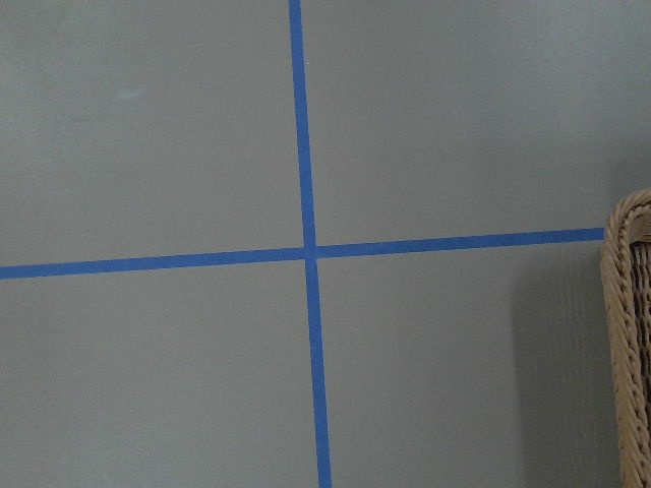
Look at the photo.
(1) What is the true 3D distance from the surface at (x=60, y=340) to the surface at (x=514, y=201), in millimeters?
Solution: 395 millimeters
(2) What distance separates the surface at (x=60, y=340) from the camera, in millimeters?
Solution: 391 millimeters
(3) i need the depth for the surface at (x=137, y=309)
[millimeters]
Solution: 393 millimeters
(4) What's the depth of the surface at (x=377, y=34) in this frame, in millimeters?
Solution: 409 millimeters
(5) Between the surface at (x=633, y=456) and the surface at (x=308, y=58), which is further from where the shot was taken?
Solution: The surface at (x=308, y=58)
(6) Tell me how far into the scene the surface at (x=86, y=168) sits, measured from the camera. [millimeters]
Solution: 403 millimeters
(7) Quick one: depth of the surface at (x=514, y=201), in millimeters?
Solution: 395 millimeters
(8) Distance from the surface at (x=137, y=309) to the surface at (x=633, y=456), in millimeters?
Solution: 380 millimeters
